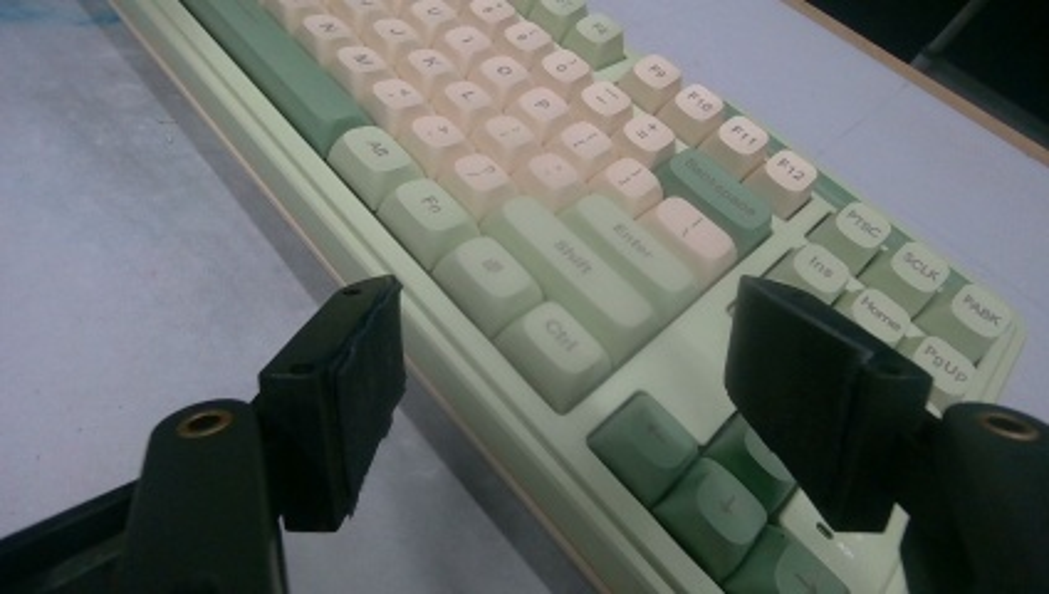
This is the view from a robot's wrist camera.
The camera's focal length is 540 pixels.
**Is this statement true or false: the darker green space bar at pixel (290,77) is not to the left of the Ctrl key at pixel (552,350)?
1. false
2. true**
1

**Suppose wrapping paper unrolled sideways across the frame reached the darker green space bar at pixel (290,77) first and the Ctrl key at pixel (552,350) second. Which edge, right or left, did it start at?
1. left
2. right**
1

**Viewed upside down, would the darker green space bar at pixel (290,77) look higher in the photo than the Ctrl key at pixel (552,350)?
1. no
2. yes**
1

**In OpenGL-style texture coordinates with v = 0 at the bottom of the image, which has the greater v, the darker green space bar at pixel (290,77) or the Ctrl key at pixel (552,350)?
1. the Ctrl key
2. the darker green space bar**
2

